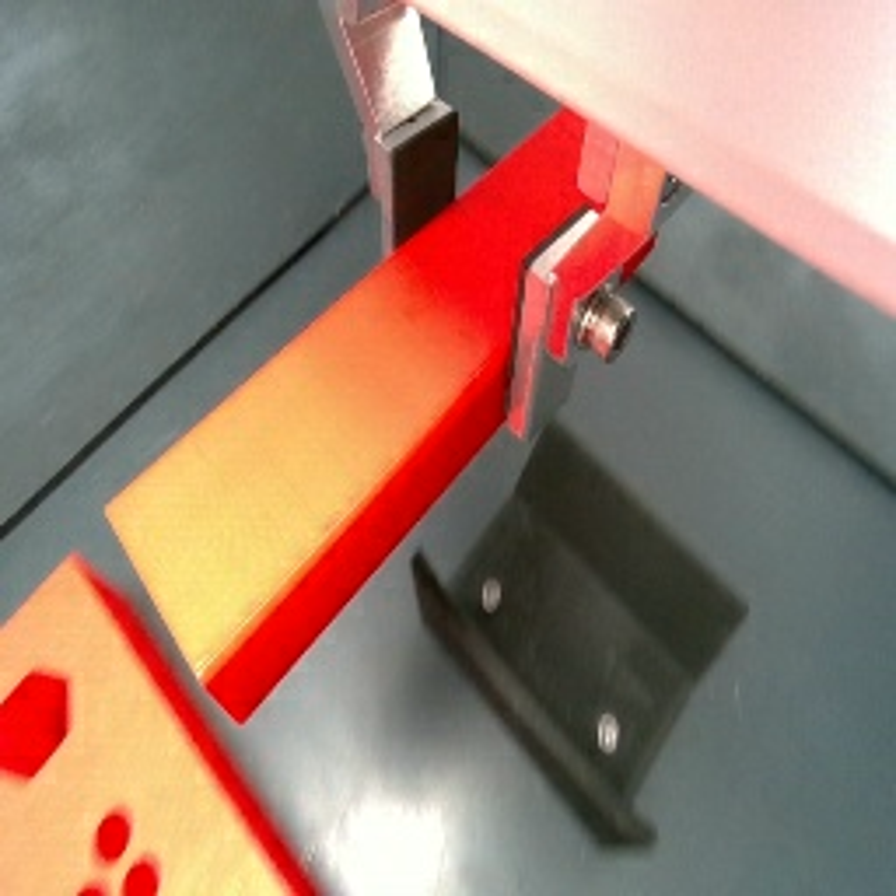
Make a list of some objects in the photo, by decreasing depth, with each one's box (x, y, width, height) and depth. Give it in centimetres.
1. black metal bracket: [413, 427, 333, 417], 28.8 cm
2. red board with holes: [0, 560, 312, 336], 22.8 cm

